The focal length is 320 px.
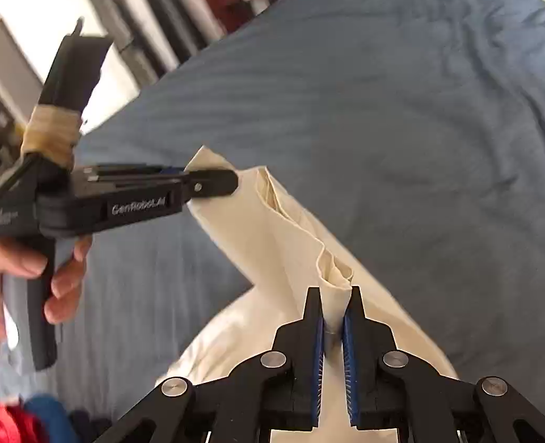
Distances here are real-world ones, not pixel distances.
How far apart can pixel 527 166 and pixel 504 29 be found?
0.34m

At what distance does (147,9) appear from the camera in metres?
1.32

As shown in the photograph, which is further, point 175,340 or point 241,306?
point 175,340

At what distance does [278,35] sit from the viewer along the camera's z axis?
886 millimetres

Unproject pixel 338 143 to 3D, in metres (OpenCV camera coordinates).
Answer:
(0.092, -0.110, 0.444)

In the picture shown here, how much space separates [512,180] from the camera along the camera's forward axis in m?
0.28

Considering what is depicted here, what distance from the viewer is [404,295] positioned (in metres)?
0.27

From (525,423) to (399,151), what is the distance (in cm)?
37.6

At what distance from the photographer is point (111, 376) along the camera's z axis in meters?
0.38

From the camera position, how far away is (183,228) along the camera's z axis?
1.606ft

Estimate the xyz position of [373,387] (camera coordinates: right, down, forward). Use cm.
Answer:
(2.3, 4.2, 7.1)

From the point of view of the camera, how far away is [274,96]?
2.062 feet

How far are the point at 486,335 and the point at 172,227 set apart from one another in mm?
449

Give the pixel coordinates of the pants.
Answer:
[285,256]

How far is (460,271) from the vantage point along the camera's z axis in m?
0.25

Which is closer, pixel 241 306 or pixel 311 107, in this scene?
pixel 241 306

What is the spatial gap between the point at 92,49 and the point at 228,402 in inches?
6.27
